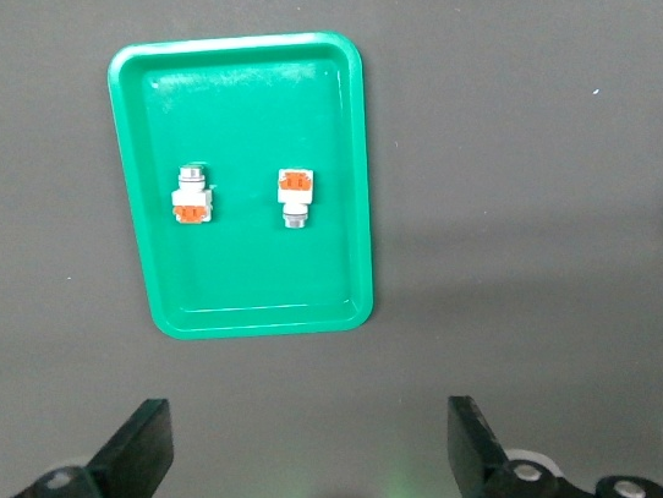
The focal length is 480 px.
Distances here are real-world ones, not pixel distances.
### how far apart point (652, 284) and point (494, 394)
The distance is about 24.0 cm.

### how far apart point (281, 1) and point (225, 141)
The distance is about 15.8 cm.

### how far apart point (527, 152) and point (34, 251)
The distance is about 59.3 cm.

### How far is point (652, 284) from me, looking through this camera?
It's 57.7 cm away.

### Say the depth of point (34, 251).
I'd estimate 57.4 cm.

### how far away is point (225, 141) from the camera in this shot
It's about 53.4 cm away.

